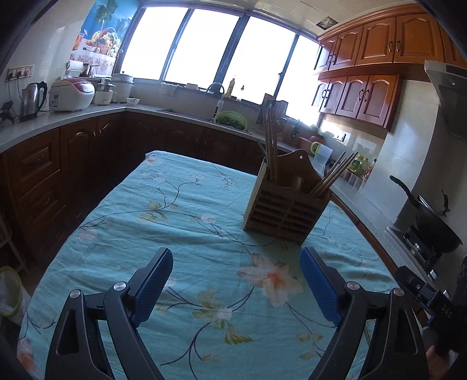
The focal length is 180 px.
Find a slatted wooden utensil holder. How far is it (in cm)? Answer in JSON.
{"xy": [281, 211], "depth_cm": 34.5}
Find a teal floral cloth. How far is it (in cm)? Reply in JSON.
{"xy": [237, 310], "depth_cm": 20.4}
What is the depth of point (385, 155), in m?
0.79
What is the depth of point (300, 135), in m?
1.74
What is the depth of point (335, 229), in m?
0.51
